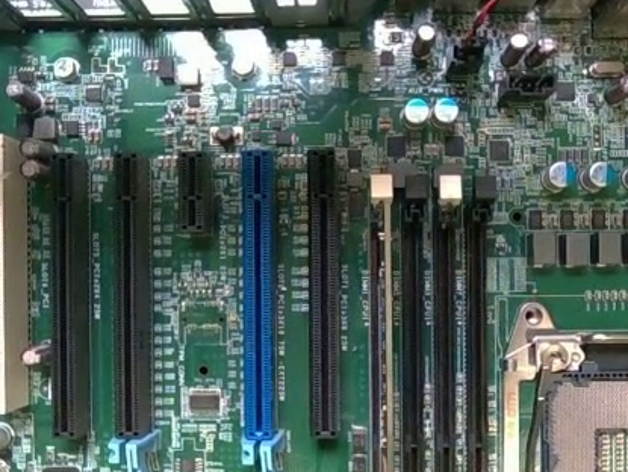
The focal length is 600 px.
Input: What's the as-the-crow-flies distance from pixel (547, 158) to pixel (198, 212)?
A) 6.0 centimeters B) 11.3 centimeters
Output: B
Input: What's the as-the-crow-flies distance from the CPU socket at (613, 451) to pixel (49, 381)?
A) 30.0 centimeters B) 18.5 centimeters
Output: B
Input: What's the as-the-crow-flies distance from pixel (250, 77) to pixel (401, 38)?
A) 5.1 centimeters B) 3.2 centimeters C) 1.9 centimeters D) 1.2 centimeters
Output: A
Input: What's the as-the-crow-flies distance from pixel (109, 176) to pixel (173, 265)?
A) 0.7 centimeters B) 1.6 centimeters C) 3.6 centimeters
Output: C
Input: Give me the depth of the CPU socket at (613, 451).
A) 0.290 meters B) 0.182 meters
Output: B
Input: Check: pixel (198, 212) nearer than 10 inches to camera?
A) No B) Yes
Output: B
